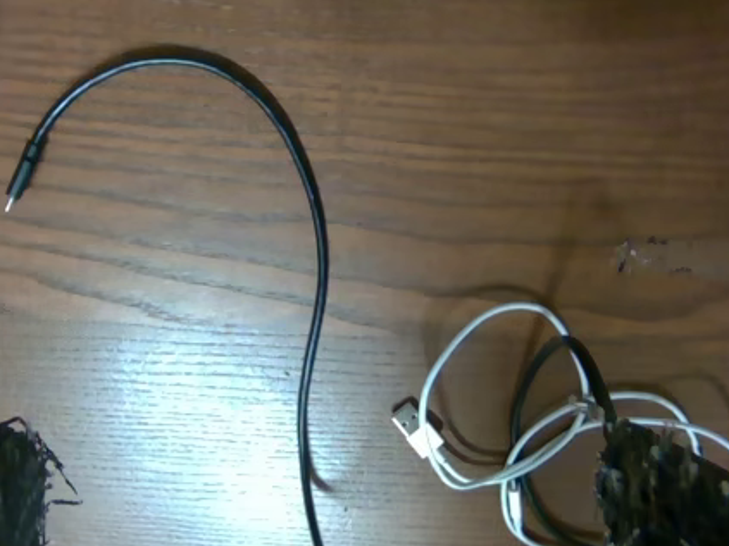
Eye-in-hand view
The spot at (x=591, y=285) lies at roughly 268 mm from the camera.
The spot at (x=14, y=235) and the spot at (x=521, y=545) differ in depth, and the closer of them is the spot at (x=14, y=235).
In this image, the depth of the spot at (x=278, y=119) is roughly 233 mm.
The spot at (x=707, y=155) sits 256 mm from the camera.
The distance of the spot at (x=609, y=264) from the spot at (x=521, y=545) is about 158 mm.
